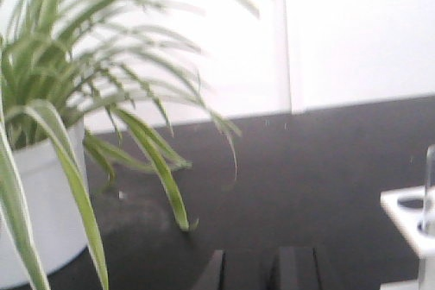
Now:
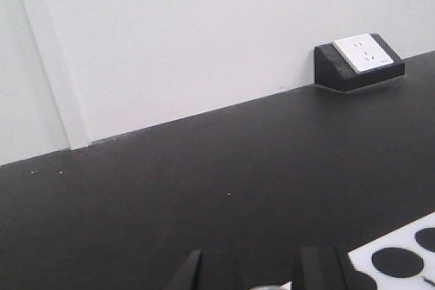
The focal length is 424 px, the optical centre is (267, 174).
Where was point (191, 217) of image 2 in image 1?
[380, 169]
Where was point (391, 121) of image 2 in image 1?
out of view
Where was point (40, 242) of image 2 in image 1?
[276, 166]
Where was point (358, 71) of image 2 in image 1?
out of view
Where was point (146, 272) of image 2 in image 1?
[346, 194]
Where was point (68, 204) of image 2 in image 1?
[292, 146]
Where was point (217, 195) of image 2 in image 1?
[402, 158]
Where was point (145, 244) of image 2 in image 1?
[345, 179]
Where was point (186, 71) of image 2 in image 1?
[390, 60]
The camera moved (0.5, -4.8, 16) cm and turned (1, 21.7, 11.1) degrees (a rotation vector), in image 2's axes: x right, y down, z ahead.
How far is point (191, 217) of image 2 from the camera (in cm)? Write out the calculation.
Match in image 1: (380, 169)
Lens distortion: small
With the camera's turn undone = (380, 169) rotated by (-1, -21.7, -11.1) degrees = (215, 171)
Shift in y = 171 − 217 = -46 px
Pixels from centre = 171 − 174 = -3 px
Depth = (focal length × move down − pixels from centre × move ahead) / shift = (424 × (-4.8) − (-3) × 16) / (-46) = (-2035.2 − (-48)) / (-46) = -1987.2 / (-46) = 43.2 cm
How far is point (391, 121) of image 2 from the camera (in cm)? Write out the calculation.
Match in image 1: out of view, so can't triangulate
Estimated depth ≈ 61.3 cm
